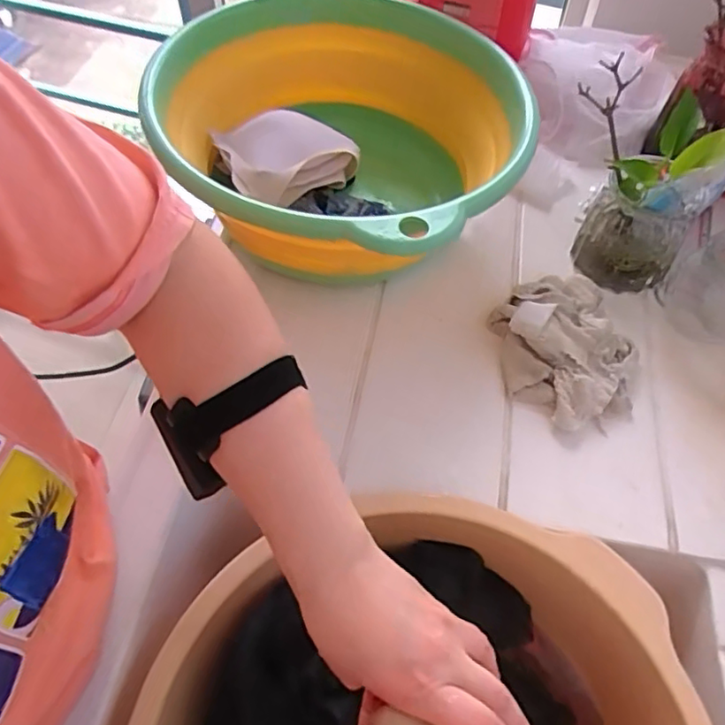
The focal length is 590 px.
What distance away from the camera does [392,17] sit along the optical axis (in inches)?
25.51

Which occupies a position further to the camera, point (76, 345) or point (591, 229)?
point (76, 345)

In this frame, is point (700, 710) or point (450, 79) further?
point (450, 79)

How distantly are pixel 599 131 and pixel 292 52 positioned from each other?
1.246ft

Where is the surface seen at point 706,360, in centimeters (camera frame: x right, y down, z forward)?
(33.1, -0.2, 56.7)

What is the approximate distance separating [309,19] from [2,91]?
0.516 metres

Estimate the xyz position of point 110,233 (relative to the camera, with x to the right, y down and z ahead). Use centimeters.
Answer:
(-12.6, -6.4, 29.4)

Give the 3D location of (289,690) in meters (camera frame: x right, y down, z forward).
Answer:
(-0.050, 0.224, 0.403)

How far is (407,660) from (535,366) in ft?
0.989

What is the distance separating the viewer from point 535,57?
2.494 ft

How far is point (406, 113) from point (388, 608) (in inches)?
22.56

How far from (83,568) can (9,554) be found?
107 mm

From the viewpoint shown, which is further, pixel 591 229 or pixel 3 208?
pixel 591 229

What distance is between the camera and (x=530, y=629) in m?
0.515

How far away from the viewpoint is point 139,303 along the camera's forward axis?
12.51 inches

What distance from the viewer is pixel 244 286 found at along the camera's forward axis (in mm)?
351

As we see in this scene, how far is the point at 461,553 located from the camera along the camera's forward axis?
1.622 ft

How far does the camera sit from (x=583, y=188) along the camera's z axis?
716 millimetres

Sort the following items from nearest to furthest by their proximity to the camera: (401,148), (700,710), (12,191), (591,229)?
(12,191) < (700,710) < (591,229) < (401,148)

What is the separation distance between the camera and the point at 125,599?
521 mm

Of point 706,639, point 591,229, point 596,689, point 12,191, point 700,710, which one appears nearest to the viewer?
point 12,191

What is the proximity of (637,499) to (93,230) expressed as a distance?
17.64 inches

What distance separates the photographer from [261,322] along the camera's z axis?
34.7cm
